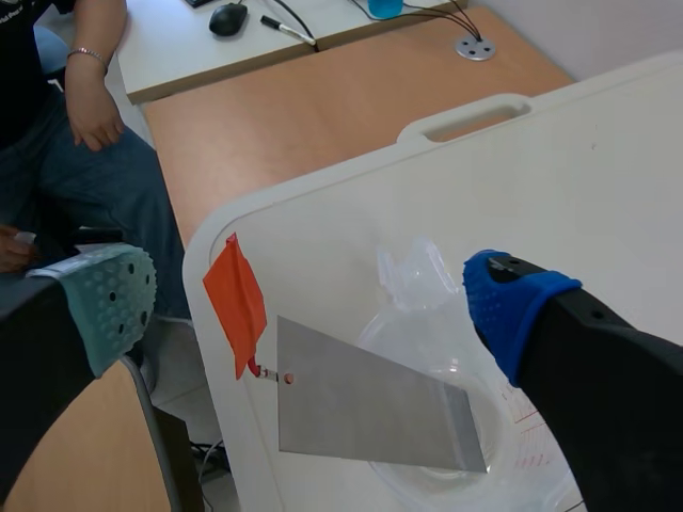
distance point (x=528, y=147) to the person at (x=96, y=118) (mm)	748
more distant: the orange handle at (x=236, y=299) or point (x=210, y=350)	point (x=210, y=350)
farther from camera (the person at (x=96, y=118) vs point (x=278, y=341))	person at (x=96, y=118)
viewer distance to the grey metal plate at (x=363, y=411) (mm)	157
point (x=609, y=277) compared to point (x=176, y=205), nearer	point (x=609, y=277)
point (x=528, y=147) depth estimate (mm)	346
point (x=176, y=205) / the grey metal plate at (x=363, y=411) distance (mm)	538
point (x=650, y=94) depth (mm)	376
